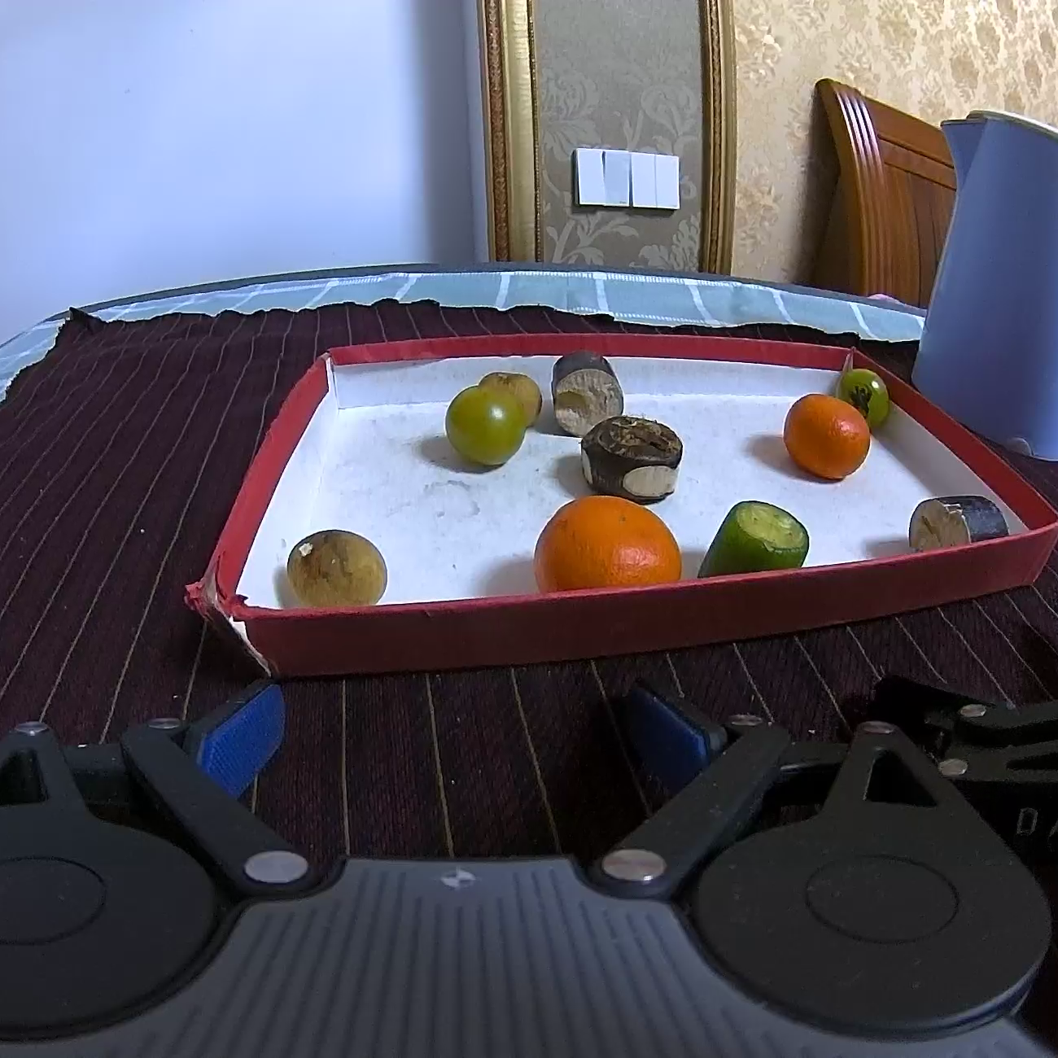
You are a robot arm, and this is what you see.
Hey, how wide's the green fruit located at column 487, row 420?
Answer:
The estimated width of the green fruit located at column 487, row 420 is 32 millimetres.
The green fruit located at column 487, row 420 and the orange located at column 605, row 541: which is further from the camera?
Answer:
Between the green fruit located at column 487, row 420 and the orange located at column 605, row 541, the more distant from the lens is the green fruit.
